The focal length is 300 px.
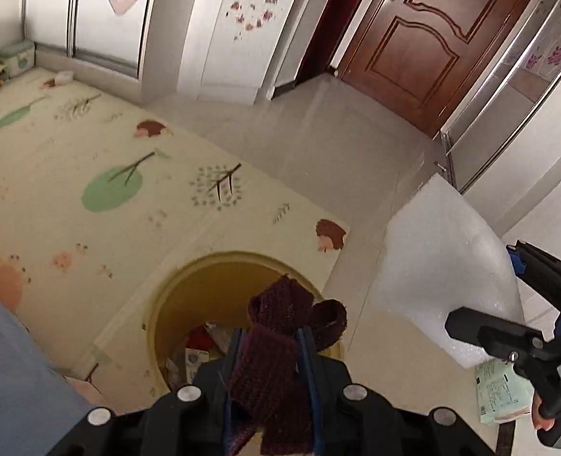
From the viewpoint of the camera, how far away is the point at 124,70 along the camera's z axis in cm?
101.9

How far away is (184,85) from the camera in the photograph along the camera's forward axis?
47.68 inches

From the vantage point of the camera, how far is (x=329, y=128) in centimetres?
147.1

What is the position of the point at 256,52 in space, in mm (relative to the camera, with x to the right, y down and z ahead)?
(-96, -765, 1125)

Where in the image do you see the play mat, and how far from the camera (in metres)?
(77, 172), 0.764 metres

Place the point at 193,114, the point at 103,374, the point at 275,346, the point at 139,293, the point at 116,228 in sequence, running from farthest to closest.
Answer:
the point at 193,114 → the point at 116,228 → the point at 139,293 → the point at 103,374 → the point at 275,346

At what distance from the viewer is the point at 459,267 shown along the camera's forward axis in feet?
0.38

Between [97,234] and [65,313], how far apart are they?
0.23m

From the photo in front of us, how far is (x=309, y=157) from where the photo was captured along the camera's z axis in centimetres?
121.8

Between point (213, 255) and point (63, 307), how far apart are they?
1.364ft

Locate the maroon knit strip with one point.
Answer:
(271,366)

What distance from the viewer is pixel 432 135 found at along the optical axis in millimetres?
2089

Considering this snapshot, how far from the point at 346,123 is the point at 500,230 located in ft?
3.27

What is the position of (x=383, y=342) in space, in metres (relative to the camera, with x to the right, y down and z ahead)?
(0.298, 0.319, 0.771)

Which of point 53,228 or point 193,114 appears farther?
point 193,114

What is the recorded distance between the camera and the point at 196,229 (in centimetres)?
78.9

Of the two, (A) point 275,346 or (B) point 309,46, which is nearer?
(A) point 275,346

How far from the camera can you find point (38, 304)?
0.50 m

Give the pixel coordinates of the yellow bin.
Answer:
(174, 306)

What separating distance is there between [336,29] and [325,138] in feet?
3.36
